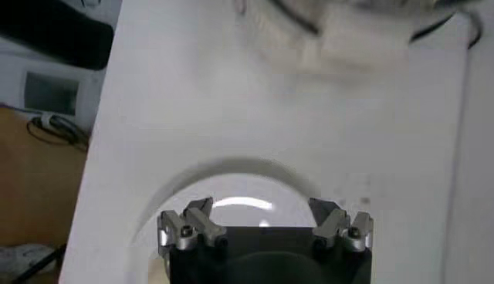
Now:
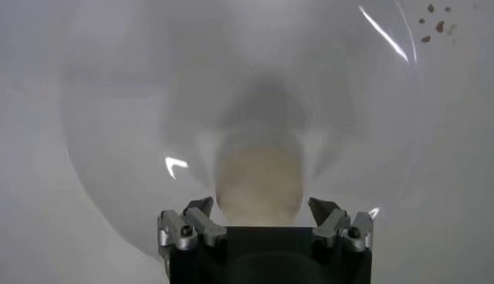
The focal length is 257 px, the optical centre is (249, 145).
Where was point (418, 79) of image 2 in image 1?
hidden
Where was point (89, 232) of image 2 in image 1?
out of view
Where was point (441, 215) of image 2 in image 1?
out of view
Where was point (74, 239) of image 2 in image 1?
out of view
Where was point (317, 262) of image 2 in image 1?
on the gripper
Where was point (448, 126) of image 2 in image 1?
out of view
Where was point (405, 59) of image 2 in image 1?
hidden
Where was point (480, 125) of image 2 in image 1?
out of view
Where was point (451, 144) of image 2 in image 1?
out of view
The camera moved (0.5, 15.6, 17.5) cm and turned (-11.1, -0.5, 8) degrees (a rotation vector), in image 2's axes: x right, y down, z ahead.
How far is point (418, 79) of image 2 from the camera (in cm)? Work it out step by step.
Same point in image 1: hidden, so can't triangulate
Depth by eye ≈ 26.1 cm
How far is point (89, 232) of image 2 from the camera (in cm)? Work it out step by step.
Same point in image 1: out of view, so can't triangulate
Depth by eye ≈ 24.8 cm
